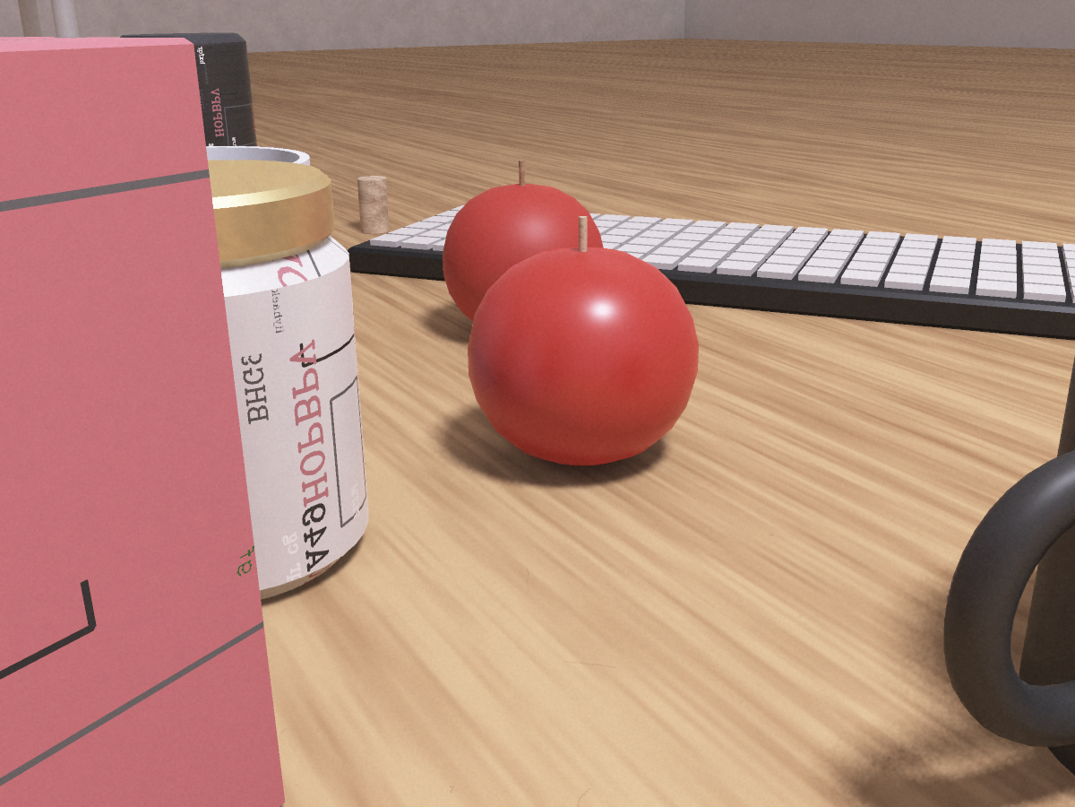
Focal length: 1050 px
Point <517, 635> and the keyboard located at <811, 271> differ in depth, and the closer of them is point <517, 635>.
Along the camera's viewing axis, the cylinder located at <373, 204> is 0.658 m out.
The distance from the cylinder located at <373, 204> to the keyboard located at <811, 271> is 0.293 m.
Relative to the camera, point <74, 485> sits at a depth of 0.140 m.
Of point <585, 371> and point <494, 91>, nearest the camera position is point <585, 371>.
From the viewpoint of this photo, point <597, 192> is 0.804 m away.
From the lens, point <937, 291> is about 0.461 m away.
